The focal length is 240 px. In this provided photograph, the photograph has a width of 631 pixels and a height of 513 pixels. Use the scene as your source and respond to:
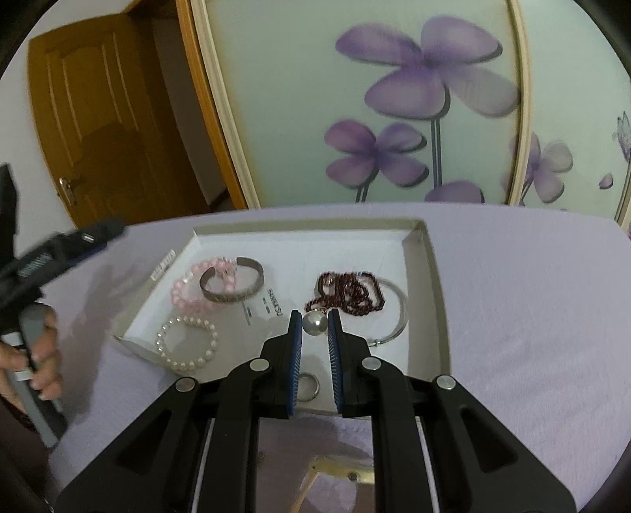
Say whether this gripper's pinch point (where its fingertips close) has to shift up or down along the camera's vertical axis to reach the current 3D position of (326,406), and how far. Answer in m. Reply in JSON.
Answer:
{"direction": "down", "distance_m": 0.061}

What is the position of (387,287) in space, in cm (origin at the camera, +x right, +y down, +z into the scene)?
(6.2, 2.7, 20.1)

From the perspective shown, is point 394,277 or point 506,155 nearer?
point 394,277

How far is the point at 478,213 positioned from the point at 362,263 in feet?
0.589

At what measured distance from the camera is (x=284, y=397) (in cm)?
6.5

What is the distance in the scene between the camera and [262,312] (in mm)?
205

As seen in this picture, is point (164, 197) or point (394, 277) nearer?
point (394, 277)

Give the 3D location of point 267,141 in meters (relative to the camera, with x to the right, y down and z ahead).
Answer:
(-0.128, -0.309, 0.592)

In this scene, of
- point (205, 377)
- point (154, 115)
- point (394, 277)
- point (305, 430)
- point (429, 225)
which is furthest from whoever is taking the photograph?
point (154, 115)

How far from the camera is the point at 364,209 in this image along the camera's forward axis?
0.303 m

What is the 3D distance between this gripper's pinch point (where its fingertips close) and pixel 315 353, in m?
0.053

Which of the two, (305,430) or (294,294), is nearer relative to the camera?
(305,430)

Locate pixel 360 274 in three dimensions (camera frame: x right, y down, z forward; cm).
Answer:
(4.0, 1.6, 21.3)

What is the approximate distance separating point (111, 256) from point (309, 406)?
41.0 cm

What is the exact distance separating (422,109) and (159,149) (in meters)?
1.579

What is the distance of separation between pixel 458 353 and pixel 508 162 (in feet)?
2.052

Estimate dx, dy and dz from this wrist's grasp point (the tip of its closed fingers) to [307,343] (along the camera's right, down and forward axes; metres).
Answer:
(-0.007, 0.029, 0.046)

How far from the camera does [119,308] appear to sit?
0.219 m

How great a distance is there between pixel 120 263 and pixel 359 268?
359 mm

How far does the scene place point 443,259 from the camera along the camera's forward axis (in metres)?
0.214

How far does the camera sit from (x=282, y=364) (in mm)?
80

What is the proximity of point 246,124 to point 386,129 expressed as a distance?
0.362 meters

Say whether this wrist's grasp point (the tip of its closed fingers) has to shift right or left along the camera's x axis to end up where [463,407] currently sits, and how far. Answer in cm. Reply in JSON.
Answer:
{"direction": "right", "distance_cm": 4.1}

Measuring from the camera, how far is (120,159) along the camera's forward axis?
97.1cm

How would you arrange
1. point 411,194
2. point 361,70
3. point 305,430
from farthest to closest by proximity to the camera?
point 411,194 → point 361,70 → point 305,430

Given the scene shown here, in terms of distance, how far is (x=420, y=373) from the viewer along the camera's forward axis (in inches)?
5.45

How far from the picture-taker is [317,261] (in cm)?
24.4
